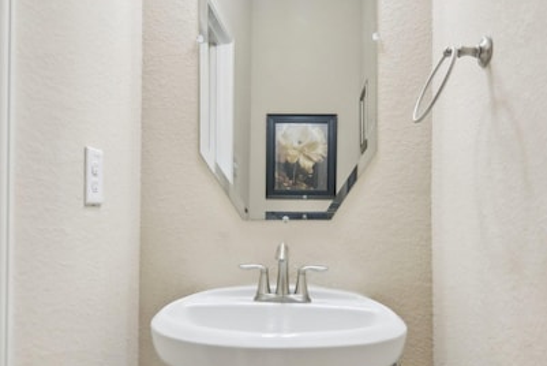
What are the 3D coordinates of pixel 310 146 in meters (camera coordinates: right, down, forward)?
(0.11, -0.10, 1.17)

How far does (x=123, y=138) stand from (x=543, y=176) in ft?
3.02

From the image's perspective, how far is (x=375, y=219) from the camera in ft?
3.66

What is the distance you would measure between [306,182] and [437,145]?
364mm

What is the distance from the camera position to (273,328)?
98 centimetres

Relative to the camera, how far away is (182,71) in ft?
3.92

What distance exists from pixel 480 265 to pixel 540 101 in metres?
0.34

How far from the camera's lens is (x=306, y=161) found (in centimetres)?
117

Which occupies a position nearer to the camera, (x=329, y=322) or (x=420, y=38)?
(x=329, y=322)

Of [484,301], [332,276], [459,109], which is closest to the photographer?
[484,301]

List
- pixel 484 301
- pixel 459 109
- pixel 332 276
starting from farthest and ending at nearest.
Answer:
pixel 332 276 > pixel 459 109 > pixel 484 301

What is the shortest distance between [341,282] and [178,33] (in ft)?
2.76

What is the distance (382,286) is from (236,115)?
632 mm

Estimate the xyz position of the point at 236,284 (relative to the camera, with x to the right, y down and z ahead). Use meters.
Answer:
(-0.10, 0.29, 1.13)

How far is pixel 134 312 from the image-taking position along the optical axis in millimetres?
1100

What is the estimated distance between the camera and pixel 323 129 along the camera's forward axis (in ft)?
3.85

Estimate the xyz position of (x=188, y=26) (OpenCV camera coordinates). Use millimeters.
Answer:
(-239, -439, 1199)

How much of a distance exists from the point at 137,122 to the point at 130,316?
0.53 m

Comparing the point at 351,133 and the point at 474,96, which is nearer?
the point at 474,96

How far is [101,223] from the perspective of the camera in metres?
0.93

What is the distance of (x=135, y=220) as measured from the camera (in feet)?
3.70

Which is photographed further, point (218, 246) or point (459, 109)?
point (218, 246)

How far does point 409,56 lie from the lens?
45.0 inches
